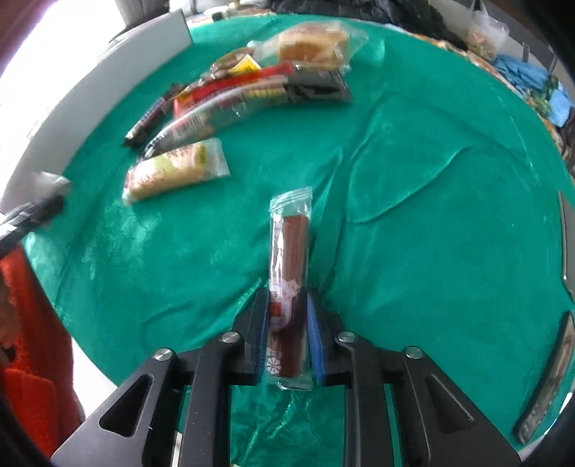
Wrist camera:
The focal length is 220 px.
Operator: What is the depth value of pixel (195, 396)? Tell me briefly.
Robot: That's 4.5 cm.
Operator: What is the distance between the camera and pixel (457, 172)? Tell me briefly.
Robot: 14.0 cm, roughly.
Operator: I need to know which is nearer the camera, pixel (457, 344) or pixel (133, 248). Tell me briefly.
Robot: Pixel (457, 344), by the look of it.
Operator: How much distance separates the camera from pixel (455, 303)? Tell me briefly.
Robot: The camera is 11.1 cm from pixel (455, 303).
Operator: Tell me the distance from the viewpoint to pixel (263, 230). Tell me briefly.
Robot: That's 13.7 cm.
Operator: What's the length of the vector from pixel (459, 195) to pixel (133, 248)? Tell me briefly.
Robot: 26.1 cm
